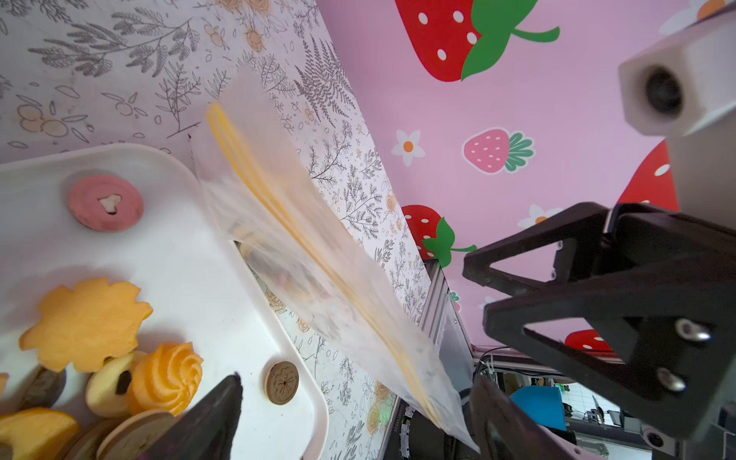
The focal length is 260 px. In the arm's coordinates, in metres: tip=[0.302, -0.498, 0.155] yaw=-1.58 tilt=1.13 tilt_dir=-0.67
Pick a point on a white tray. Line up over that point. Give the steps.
White tray: pixel (187, 269)
Spot straight below the gripper: (201, 361)
Offset right in the image ≈ -0.020 m
Offset up in the image ≈ 0.056 m
Image right, in the arm's axes = (cos(yaw), sin(yaw)) = (cos(-1.58), sin(-1.58)) = (-0.009, -1.000)
Image up, in the arm's axes = (-sin(yaw), cos(yaw)) = (1.000, -0.009)
Move = offset right × image right + offset up × image up = -0.020 × (-0.009, -1.000) + 0.056 × (1.000, -0.009) = (0.056, 0.019) m
Target = tip + move = (0.302, -0.498) + (0.056, 0.019) = (0.358, -0.479) m
Length of the move = √(0.056² + 0.019²) = 0.059 m
Lined up before the move (within 0.02 m)? 0.059 ≥ 0.02, so no
